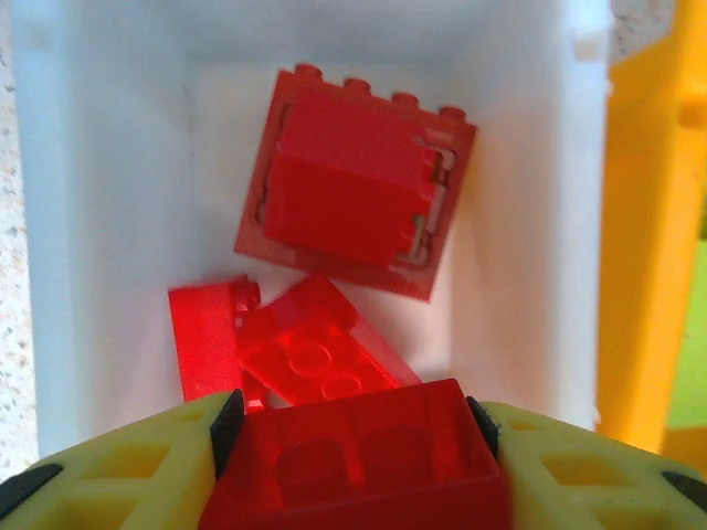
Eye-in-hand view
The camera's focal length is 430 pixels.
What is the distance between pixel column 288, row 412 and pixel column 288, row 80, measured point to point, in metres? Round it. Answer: 0.09 m
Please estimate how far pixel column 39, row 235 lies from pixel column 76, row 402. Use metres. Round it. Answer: 0.04 m
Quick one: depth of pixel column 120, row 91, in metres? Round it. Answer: 0.10 m
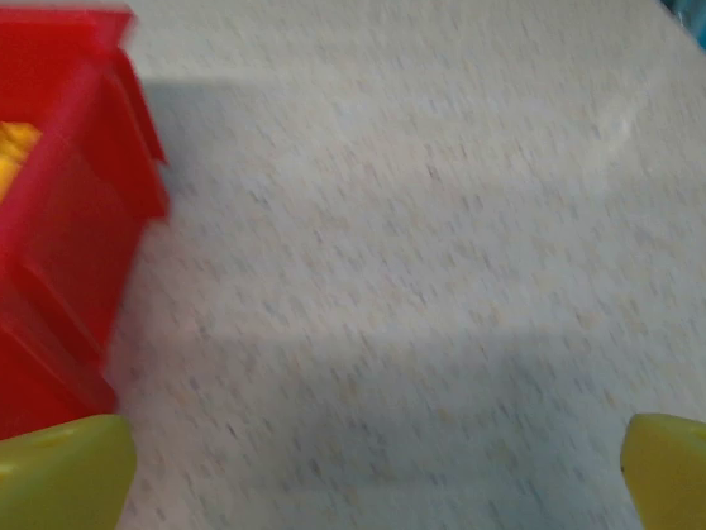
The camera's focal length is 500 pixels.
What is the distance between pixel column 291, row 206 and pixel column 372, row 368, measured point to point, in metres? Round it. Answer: 0.09 m
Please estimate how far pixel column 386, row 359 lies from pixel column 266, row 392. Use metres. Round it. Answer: 0.04 m
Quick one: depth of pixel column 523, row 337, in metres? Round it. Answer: 0.19 m
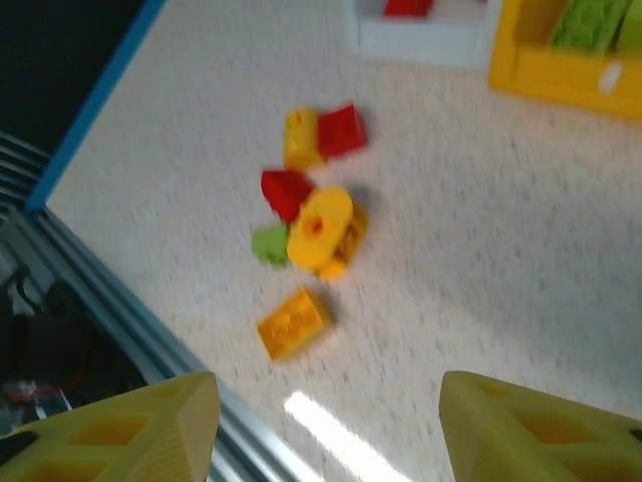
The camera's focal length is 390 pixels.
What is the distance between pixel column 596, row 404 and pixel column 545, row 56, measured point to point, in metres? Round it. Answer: 0.19 m
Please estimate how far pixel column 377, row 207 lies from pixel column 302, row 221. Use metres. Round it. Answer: 0.06 m
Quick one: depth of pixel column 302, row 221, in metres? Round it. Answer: 0.28 m
